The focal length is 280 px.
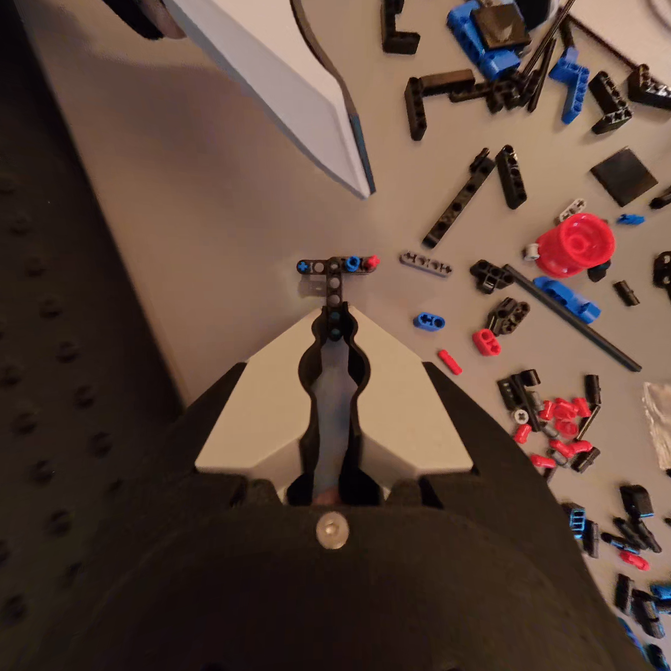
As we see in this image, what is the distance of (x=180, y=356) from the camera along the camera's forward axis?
0.146 metres

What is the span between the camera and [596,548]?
140mm

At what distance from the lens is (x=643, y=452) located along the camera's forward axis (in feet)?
0.508

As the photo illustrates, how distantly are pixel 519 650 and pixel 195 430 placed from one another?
71 millimetres

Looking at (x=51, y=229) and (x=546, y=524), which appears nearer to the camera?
(x=546, y=524)

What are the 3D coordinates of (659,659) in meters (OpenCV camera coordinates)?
(0.153, 0.153, 0.133)

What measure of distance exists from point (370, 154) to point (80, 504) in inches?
8.99

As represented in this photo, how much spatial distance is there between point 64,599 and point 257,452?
12.0 centimetres

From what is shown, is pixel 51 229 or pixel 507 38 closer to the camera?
pixel 51 229

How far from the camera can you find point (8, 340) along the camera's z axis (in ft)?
0.399

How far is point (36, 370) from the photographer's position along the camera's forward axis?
120 millimetres

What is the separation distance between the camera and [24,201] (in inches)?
5.24

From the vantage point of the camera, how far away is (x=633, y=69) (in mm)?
202

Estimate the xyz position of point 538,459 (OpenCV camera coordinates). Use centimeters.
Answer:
(10.5, 6.4, 14.6)

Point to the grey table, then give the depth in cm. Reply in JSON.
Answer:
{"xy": [217, 217], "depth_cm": 16.0}

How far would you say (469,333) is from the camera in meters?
0.160

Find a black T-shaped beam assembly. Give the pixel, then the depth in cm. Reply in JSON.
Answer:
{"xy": [334, 269], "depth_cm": 14.0}

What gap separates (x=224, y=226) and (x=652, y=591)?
0.293 m

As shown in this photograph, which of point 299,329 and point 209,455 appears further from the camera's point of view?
point 299,329
